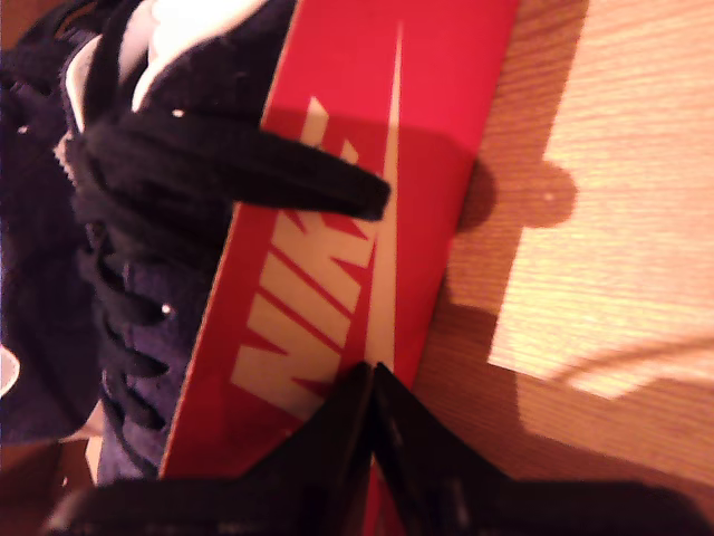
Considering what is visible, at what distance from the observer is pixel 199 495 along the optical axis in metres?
0.055

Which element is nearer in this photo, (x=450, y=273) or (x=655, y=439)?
(x=655, y=439)

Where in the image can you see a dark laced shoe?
(124,223)

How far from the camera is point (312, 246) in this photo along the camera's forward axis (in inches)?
4.30

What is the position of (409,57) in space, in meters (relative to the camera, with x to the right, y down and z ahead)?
(0.011, -0.052, 0.125)

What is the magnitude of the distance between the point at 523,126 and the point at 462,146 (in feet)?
0.069

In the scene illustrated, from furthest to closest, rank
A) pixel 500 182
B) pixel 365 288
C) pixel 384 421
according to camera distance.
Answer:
pixel 500 182 → pixel 365 288 → pixel 384 421

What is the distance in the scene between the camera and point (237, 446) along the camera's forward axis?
0.336 ft

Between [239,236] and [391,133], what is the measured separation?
49 millimetres

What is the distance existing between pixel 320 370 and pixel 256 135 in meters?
0.054

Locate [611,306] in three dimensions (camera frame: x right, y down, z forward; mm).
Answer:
(64, 10, 131)

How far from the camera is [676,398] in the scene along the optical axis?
0.118m

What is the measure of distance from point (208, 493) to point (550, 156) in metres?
0.131

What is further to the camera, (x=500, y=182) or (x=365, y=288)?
(x=500, y=182)

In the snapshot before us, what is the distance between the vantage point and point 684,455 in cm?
11.5

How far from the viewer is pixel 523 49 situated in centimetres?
16.3

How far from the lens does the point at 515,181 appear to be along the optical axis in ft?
0.508

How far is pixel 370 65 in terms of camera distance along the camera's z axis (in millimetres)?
115
